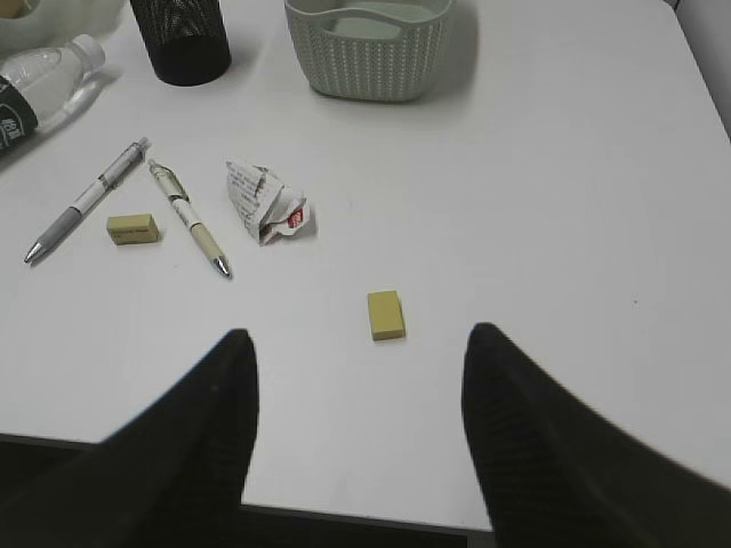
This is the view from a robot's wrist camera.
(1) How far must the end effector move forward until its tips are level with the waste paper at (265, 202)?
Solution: 301 millimeters.
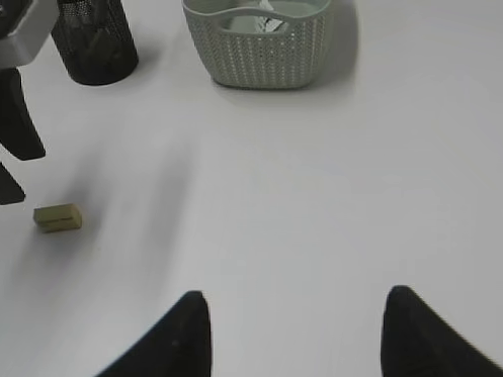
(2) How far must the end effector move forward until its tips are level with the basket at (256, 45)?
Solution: 404 millimeters.
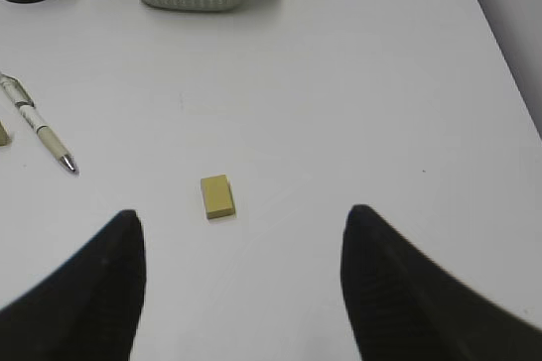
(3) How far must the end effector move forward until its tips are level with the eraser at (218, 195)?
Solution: 228 millimeters.
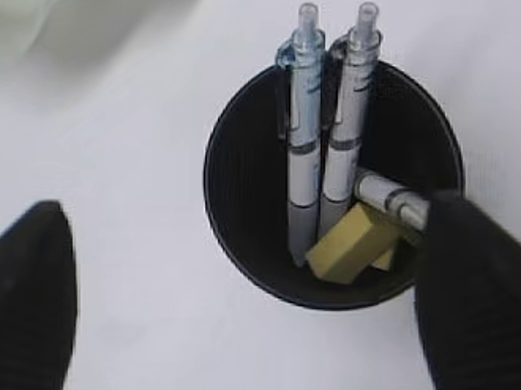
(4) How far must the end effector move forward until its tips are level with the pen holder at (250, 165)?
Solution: 143 millimeters.
